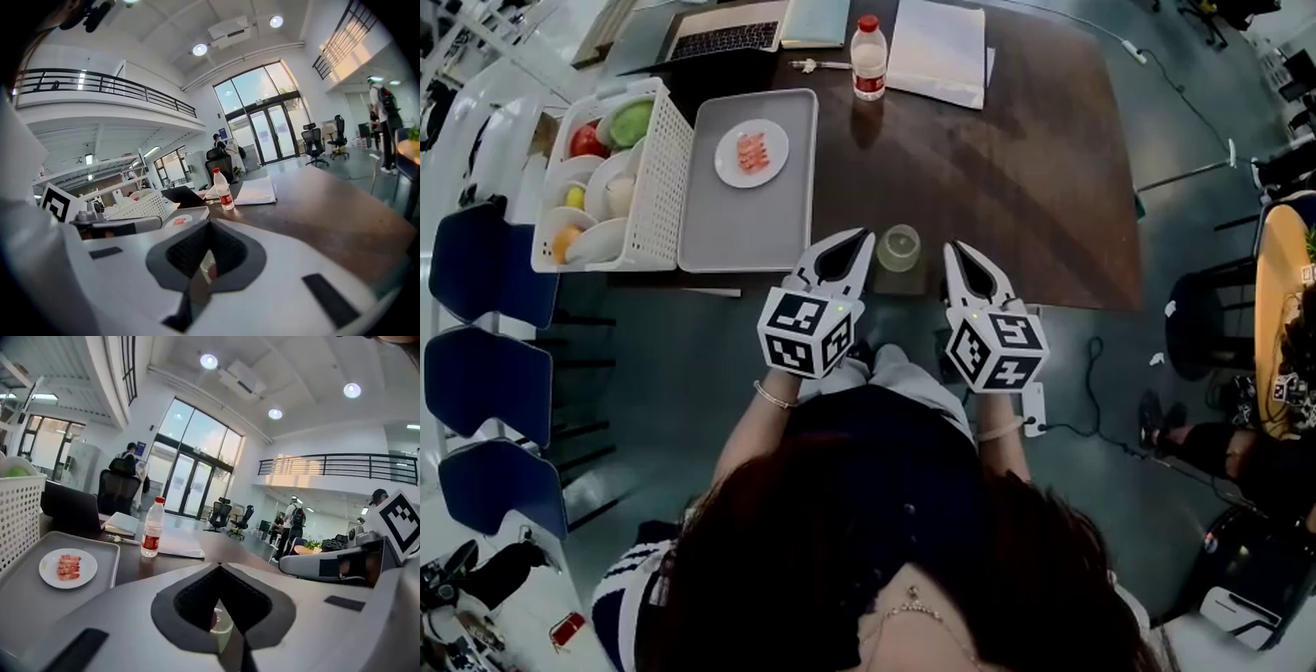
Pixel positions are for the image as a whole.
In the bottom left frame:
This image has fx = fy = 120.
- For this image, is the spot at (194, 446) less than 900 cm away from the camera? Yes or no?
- Yes.
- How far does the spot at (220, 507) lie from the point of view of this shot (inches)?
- Maybe 123.0 in.
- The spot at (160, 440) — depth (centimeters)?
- 367.5 cm.
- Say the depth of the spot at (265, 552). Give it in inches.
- Roughly 123.5 in.
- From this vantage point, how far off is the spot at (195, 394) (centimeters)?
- Looks like 350.7 cm.
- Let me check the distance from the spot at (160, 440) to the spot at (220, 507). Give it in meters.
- Somewhere around 3.054 m.
